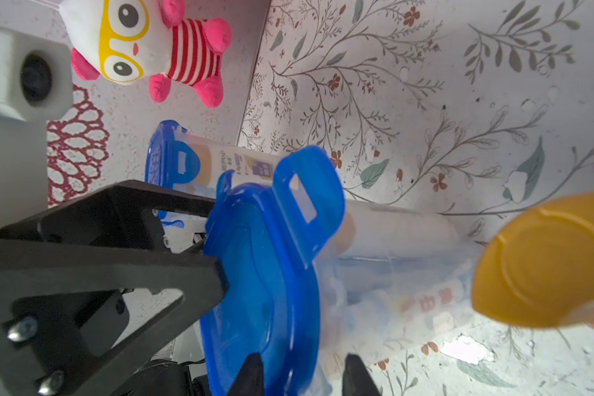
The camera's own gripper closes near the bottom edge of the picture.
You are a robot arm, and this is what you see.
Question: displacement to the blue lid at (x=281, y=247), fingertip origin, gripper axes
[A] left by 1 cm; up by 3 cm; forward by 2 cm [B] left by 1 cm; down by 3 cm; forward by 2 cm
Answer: A

